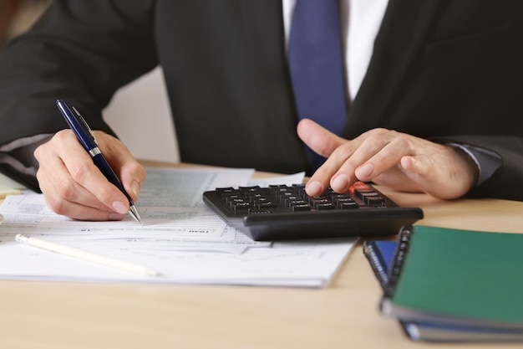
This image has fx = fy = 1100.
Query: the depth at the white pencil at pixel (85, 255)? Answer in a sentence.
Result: The depth of the white pencil at pixel (85, 255) is 34.8 inches.
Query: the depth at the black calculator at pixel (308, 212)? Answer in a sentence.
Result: The depth of the black calculator at pixel (308, 212) is 35.9 inches.
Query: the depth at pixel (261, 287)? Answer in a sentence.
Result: The depth of pixel (261, 287) is 33.0 inches.
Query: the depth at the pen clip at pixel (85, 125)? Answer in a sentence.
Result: The depth of the pen clip at pixel (85, 125) is 40.1 inches.
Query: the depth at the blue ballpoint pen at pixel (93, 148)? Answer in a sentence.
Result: The depth of the blue ballpoint pen at pixel (93, 148) is 39.4 inches.
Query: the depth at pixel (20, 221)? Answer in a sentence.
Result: The depth of pixel (20, 221) is 39.0 inches.
